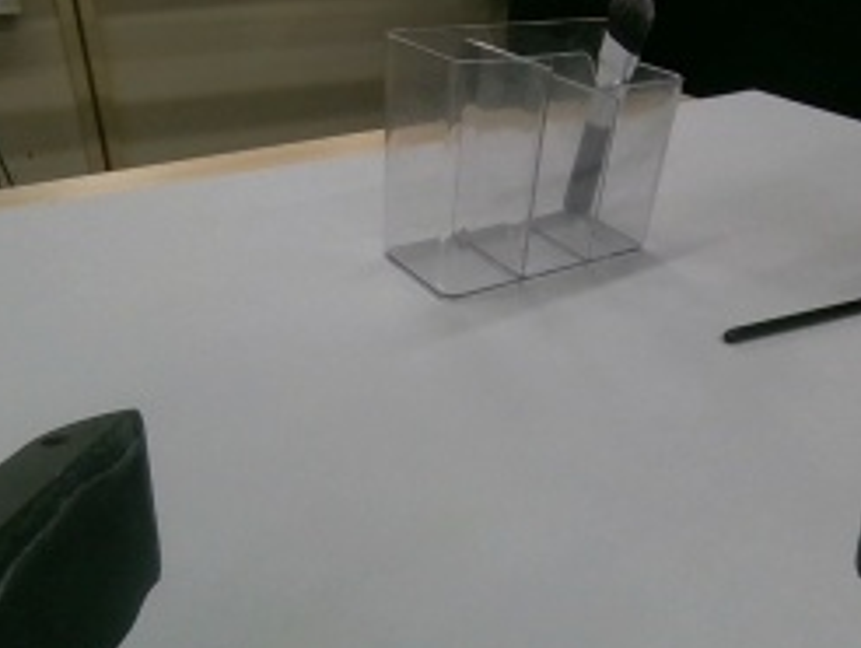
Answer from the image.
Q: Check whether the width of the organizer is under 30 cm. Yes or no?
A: Yes.
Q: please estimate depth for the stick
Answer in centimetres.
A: 34.0 cm.
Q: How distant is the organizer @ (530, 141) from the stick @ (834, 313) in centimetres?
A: 15.9 cm.
